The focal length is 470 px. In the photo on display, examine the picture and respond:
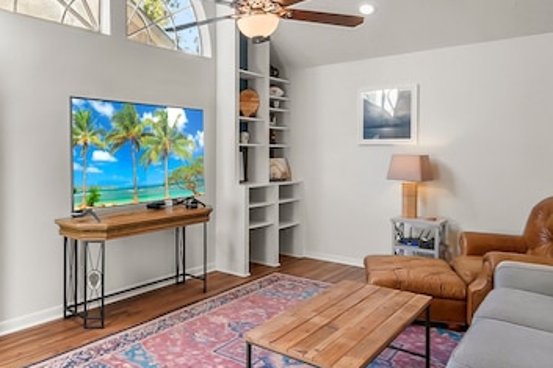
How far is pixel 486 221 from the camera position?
4880 millimetres

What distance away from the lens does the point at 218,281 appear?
4.67m

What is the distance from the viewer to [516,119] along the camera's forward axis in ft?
15.2

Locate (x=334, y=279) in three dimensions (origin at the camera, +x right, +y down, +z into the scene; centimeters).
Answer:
(54, 93, 492)

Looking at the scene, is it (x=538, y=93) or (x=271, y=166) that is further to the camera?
(x=271, y=166)

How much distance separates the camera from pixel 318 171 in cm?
572

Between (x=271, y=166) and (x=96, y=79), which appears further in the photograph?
(x=271, y=166)

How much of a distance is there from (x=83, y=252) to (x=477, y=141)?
378 centimetres

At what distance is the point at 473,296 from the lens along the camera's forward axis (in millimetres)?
3488

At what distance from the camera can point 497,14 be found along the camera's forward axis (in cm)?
433

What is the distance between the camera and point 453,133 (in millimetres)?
4934

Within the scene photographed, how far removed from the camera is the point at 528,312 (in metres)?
2.72

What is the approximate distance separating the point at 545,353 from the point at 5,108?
3.35 metres

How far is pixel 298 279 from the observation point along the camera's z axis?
479 centimetres

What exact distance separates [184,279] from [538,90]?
3.68 m

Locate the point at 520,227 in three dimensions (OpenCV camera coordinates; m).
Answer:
(2.18, 0.37, 4.73)

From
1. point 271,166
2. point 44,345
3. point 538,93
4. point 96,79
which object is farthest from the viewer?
point 271,166

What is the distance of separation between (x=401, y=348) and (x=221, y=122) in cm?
274

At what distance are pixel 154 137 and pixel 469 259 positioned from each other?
2.76m

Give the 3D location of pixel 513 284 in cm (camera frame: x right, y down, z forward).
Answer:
(138, 58, 313)

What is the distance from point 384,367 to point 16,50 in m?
3.20

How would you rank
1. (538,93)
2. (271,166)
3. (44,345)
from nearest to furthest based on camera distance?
1. (44,345)
2. (538,93)
3. (271,166)

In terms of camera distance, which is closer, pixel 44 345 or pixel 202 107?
pixel 44 345
